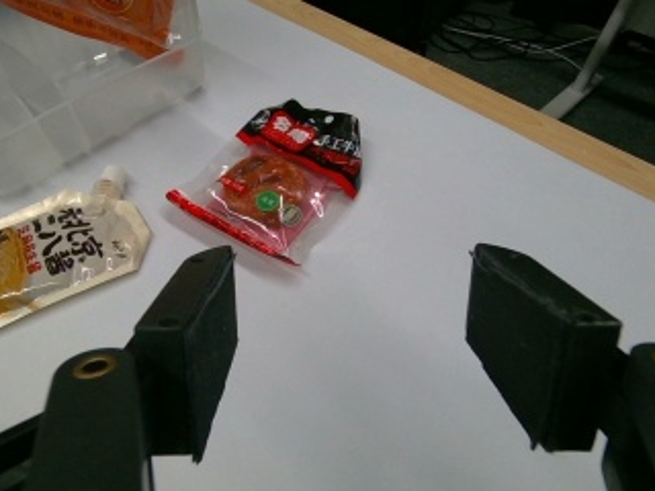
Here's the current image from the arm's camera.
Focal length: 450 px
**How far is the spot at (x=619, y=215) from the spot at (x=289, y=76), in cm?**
About 31.9 centimeters.

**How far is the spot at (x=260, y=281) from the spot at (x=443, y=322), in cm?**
About 12.3 centimeters.

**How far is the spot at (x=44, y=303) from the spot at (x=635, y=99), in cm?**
About 195.8 centimeters.

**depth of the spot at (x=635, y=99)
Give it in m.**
About 1.631 meters.

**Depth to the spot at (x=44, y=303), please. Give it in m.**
About 0.275 meters.

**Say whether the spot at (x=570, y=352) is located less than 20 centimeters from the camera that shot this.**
Yep.

